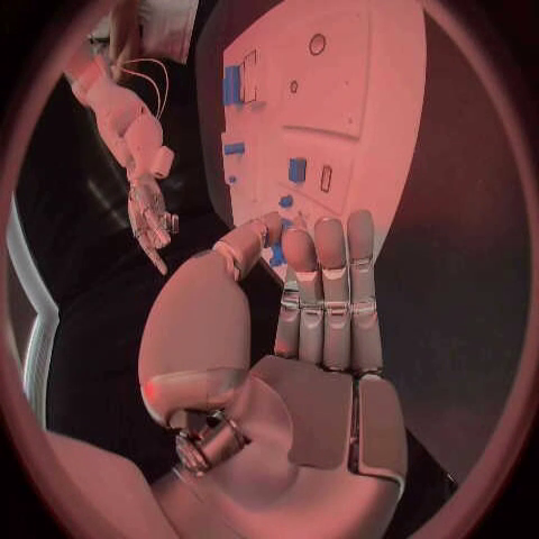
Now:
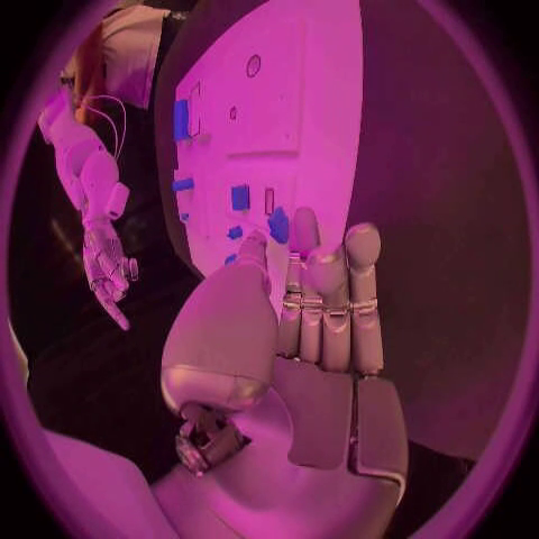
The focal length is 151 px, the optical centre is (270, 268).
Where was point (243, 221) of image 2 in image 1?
[296, 192]
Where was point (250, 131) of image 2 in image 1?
[312, 108]
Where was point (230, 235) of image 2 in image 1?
[281, 203]
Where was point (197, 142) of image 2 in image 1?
[250, 108]
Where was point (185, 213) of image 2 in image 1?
[232, 176]
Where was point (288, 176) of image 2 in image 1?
[347, 158]
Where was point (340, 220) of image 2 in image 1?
[391, 209]
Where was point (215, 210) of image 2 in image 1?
[266, 177]
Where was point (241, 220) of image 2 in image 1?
[295, 191]
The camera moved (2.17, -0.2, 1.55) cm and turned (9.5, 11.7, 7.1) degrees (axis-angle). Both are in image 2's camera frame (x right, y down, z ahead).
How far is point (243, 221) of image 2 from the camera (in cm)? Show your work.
Match in image 1: (296, 192)
Lens distortion: too large to triangulate
Depth by eye ≈ 20.3 cm
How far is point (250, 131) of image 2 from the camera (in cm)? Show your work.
Match in image 1: (312, 108)
Lens distortion: too large to triangulate
Depth by eye ≈ 13.7 cm
